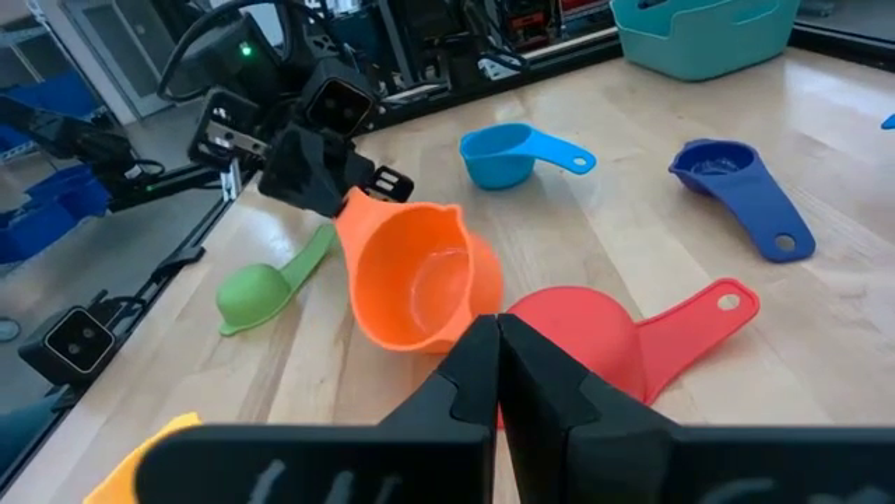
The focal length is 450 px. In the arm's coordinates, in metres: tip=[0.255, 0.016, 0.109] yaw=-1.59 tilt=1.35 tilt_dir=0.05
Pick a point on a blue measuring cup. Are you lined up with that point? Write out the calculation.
Blue measuring cup: pixel (495, 168)
Going straight down, the gripper lands: below the picture
Gap right in the picture ≈ 0.001 m
Gap up in the picture ≈ 0.298 m
Picture right, in the arm's axes = (cos(yaw), sin(yaw)) = (cos(-1.59), sin(-1.59)) = (-0.019, -1.000)
Picture up, in the arm's axes = (-sin(yaw), cos(yaw)) = (1.000, -0.019)
Move = gap right * picture right + gap up * picture up = 0.001 * (-0.019, -1.000) + 0.298 * (1.000, -0.019) = (0.298, -0.007) m
Target = tip + move = (0.255, 0.016) + (0.298, -0.007) = (0.553, 0.009) m
Length of the move = sqrt(0.298^2 + (-0.007)^2) = 0.298 m
Lined up (within 0.02 m)? 0.298 >= 0.02, so no
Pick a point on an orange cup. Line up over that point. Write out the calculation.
Orange cup: pixel (424, 266)
Going straight down, the gripper lands: below the picture
Gap right in the picture ≈ -0.053 m
Gap up in the picture ≈ 0.152 m
Picture right, in the arm's axes = (cos(yaw), sin(yaw)) = (cos(-1.59), sin(-1.59)) = (-0.019, -1.000)
Picture up, in the arm's axes = (-sin(yaw), cos(yaw)) = (1.000, -0.019)
Move = gap right * picture right + gap up * picture up = -0.053 * (-0.019, -1.000) + 0.152 * (1.000, -0.019) = (0.153, 0.050) m
Target = tip + move = (0.255, 0.016) + (0.153, 0.050) = (0.408, 0.066) m
Length of the move = sqrt(0.153^2 + 0.050^2) = 0.161 m
Lined up already (within 0.02 m)? 0.161 >= 0.02, so no
